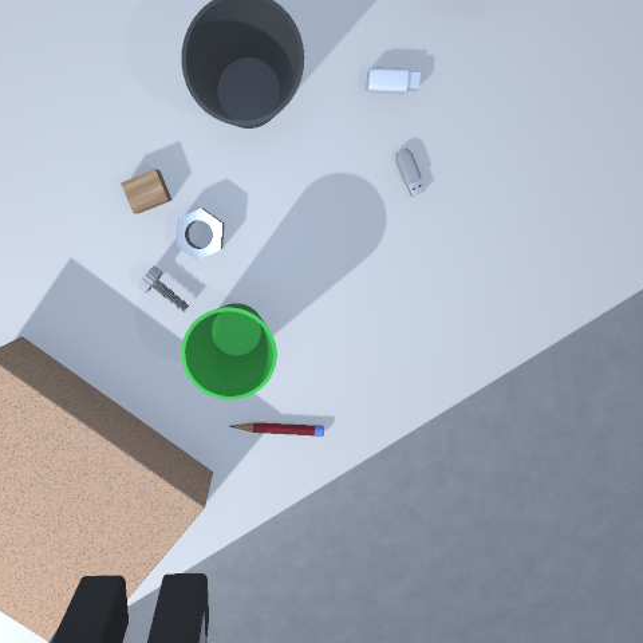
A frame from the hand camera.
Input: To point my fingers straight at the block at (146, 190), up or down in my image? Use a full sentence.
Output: Pointing the TCP at the block at (146, 190) means moving it in the image up.
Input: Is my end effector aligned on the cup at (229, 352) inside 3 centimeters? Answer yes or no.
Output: no
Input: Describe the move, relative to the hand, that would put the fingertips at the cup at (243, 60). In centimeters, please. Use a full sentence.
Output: The gripper-frame move from the fingertips to the cup at (243, 60) is 1.1 centimeters right, 18.2 centimeters up and 37.6 centimeters forward.
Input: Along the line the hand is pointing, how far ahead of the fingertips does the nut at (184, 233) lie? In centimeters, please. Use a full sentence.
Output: The remaining forward travel before the fingers are even with the nut at (184, 233) is 36.2 centimeters.
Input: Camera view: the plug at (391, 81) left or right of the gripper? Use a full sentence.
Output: Aligning the TCP with the plug at (391, 81) requires a shift to the right.
